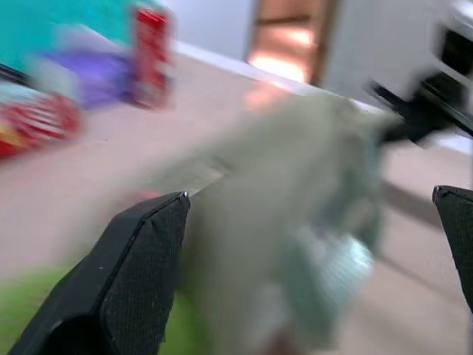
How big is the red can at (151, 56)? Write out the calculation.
Real size ≈ 13.9 cm
Edges: (151, 108), (152, 5)
Size in the image = √((152 - 151)² + (108 - 5)²) = 103 px
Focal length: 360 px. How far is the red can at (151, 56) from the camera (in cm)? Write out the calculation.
Distance = focal length · real size / size in the image = 360 · 13.9 / 103 = 48.6 cm
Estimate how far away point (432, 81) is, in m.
0.30
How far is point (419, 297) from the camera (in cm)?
31.7
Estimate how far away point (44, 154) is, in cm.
39.2
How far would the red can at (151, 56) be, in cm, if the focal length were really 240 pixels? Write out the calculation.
Distance = focal length · real size / size in the image = 240 · 13.9 / 103 = 32.4 cm
